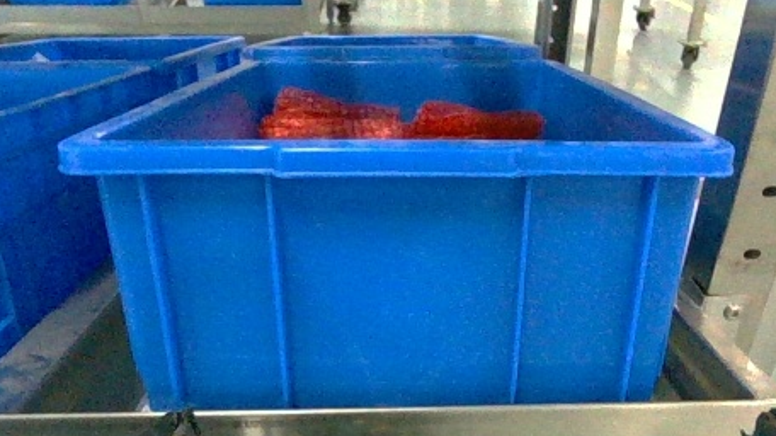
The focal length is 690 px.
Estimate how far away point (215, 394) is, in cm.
40.2
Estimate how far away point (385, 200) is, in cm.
34.7
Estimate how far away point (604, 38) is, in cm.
102.0
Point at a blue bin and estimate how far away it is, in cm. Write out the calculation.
Position in the image: (298, 273)
Edges: (111, 237), (688, 227)
Apparent span = √((688 - 111)² + (237 - 227)²) = 577 px
Real span ≈ 30.5 cm
Depth = focal length × real span / apparent span = 690 × 30.5 / 577 = 36.5 cm
